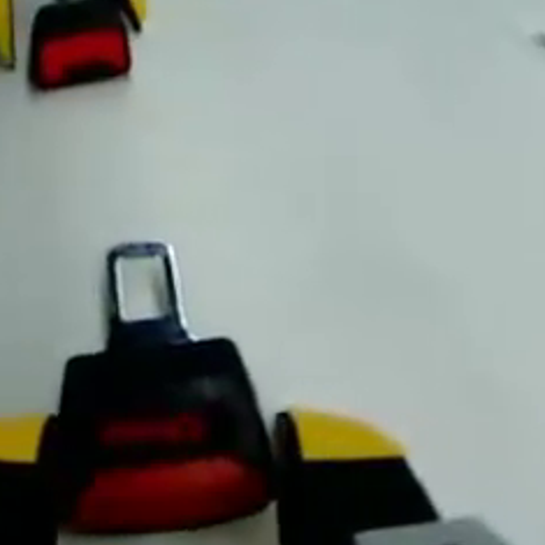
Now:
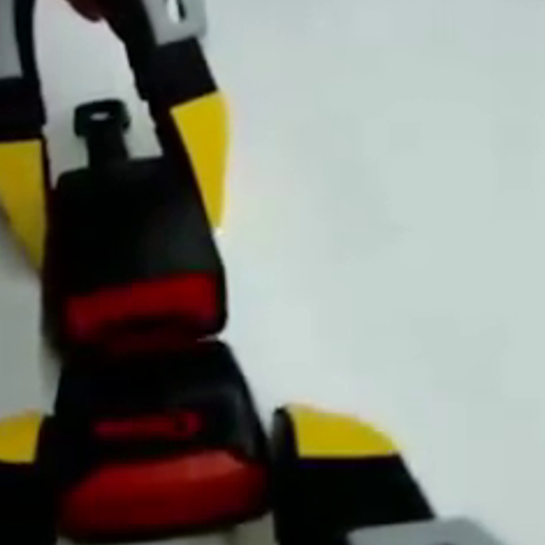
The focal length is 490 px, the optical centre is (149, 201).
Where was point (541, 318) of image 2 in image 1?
[358, 70]
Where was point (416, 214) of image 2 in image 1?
[267, 23]
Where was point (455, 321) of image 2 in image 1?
[287, 67]
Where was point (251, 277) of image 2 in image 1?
[152, 52]
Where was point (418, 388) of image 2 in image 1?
[258, 93]
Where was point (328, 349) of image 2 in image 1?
[199, 77]
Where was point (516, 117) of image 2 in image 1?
out of view
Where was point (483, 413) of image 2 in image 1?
[306, 105]
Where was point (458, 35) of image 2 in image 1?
out of view
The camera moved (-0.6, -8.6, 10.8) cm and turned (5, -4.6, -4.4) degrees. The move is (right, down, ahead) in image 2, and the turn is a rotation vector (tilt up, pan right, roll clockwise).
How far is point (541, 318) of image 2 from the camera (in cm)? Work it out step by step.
In image 1: (358, 70)
Lens distortion: too large to triangulate
Estimated depth ~ 13.6 cm
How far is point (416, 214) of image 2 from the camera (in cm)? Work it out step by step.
In image 1: (267, 23)
Lens distortion: too large to triangulate
Estimated depth ~ 18.4 cm
